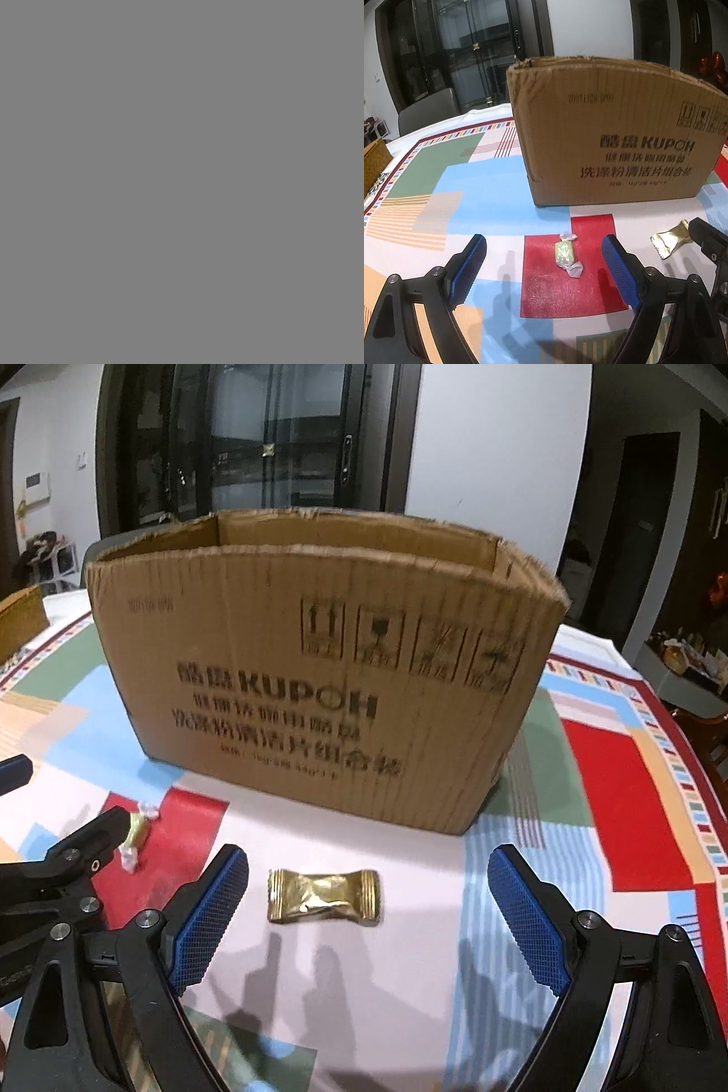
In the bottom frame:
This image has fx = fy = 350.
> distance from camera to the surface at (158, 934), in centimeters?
About 6.2 centimeters.
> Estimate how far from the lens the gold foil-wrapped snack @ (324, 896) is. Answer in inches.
Roughly 6.2 inches.
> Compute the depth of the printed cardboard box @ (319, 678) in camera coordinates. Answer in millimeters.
140 millimeters, roughly.
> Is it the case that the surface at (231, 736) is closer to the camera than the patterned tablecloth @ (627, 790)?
yes
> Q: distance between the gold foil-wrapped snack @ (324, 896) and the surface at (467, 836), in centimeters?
approx 9.4 centimeters
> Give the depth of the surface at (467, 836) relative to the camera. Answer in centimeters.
About 19.7 centimeters.
